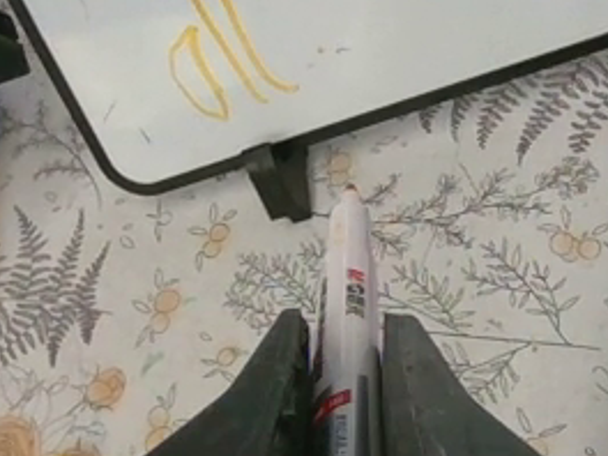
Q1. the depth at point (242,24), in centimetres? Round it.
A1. The camera is separated from point (242,24) by 39 cm.

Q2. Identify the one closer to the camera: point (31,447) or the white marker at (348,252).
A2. Of point (31,447) and the white marker at (348,252), the one in front from the camera's view is the white marker at (348,252).

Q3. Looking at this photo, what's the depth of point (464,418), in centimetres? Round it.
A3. Point (464,418) lies at roughly 10 cm from the camera.

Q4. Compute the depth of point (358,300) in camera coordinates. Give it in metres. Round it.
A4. The estimated depth of point (358,300) from the camera is 0.16 m.

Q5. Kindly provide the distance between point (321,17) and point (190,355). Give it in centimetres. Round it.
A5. Point (190,355) lies at a distance from point (321,17) of about 15 cm.

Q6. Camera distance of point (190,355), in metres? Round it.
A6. In this image, the depth of point (190,355) is roughly 0.41 m.

